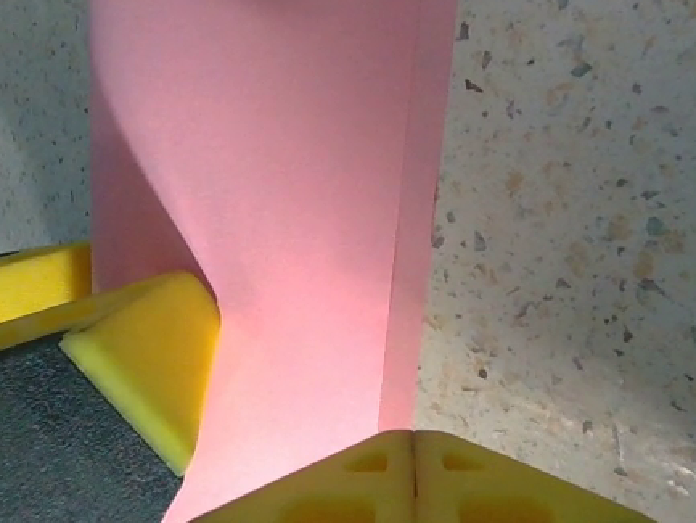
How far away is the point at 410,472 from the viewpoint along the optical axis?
0.077 m

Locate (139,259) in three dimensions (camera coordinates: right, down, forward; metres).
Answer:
(-0.051, -0.001, 0.159)

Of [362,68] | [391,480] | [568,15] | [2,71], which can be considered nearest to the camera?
[391,480]

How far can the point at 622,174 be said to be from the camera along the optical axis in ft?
0.315

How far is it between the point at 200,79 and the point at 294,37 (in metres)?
0.025

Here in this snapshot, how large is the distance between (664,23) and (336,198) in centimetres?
6.9

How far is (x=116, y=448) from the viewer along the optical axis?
0.379 ft

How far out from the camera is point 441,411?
13.1 centimetres

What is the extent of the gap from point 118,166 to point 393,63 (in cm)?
7.3

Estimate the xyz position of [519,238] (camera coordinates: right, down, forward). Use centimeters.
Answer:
(3.1, -0.4, 11.1)

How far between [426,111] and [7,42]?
21.5 cm

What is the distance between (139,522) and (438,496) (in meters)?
0.070

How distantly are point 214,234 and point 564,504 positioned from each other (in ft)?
0.326

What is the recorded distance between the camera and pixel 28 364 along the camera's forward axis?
106 mm

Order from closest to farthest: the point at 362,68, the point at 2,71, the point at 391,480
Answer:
the point at 391,480, the point at 362,68, the point at 2,71

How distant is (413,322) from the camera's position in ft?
0.432

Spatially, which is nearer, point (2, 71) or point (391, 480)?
point (391, 480)

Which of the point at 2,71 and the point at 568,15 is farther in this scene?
the point at 2,71

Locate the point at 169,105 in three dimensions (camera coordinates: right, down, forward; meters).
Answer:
(-0.040, -0.035, 0.144)

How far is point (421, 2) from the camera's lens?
116mm

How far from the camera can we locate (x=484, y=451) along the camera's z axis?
8.2 centimetres

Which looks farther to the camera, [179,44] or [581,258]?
[179,44]

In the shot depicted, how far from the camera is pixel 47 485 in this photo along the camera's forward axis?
110 millimetres
